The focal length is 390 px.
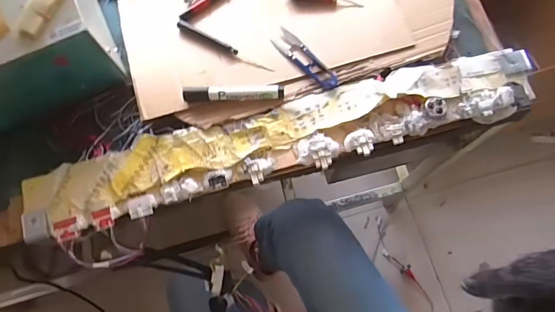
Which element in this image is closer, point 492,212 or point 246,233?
point 246,233

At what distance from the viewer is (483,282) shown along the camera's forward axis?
254mm

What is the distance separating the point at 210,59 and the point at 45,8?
0.654ft

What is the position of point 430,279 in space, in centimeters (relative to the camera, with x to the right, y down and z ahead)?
(46.7, 37.9, 120.0)

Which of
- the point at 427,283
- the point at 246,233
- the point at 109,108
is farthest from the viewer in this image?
the point at 427,283

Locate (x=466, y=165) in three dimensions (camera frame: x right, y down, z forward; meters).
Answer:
(0.695, 0.036, 1.441)

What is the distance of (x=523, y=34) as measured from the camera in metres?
1.22

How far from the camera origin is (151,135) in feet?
1.68

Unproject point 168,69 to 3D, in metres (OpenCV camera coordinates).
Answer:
(-0.152, -0.119, 0.544)

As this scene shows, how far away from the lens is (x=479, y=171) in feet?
4.74

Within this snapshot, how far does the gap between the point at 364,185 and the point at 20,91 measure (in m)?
0.90

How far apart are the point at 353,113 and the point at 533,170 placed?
4.000 ft

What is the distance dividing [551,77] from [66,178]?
136.4 cm

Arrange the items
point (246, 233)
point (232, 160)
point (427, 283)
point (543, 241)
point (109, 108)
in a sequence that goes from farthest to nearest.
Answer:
point (543, 241) → point (427, 283) → point (246, 233) → point (109, 108) → point (232, 160)

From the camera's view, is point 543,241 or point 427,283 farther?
point 543,241

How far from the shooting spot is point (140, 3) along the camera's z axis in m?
0.58

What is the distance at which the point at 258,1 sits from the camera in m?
0.58

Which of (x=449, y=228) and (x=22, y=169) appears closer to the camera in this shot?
(x=22, y=169)

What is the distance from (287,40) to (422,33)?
0.619 feet

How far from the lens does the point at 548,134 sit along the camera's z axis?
1342 mm

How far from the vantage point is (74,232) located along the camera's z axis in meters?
0.49

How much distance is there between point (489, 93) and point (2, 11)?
0.60 m

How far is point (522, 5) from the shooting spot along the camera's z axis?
1.19m
